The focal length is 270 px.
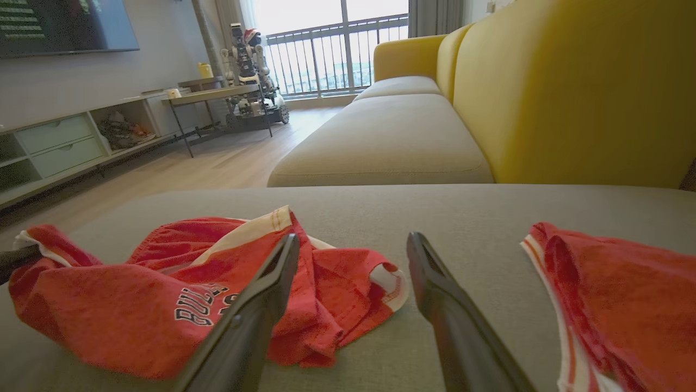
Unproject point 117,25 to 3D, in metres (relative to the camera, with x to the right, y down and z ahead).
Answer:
(-1.915, -1.403, 2.143)

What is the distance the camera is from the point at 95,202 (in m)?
1.586

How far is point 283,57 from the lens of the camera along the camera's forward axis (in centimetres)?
351.0

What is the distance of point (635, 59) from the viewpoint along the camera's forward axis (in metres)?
0.372

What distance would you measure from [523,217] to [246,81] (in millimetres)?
2800

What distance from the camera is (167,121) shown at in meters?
2.259

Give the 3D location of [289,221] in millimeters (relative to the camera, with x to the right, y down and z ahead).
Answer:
(-56, 26, 259)

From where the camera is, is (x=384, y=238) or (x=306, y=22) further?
(x=306, y=22)

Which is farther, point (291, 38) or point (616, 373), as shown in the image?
point (291, 38)

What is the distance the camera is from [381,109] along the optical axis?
1117 millimetres

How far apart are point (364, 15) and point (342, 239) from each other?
11.504 feet

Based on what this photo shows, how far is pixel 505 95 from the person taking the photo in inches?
22.39

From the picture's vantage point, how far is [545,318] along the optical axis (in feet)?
0.634

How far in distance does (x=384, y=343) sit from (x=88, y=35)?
2973 millimetres

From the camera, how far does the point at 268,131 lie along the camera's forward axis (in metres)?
2.614

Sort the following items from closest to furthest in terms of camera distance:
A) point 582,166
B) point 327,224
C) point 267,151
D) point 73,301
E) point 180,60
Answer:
point 73,301, point 327,224, point 582,166, point 267,151, point 180,60

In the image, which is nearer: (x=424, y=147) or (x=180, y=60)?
(x=424, y=147)

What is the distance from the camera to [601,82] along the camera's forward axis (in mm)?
399

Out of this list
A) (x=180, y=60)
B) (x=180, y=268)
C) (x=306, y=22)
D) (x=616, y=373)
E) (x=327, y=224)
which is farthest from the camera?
(x=306, y=22)

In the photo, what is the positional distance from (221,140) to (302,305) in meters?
2.675

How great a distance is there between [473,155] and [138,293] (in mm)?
617

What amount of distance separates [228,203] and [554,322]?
0.439 metres

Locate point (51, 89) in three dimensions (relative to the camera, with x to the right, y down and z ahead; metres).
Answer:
(-2.077, -0.741, 1.777)
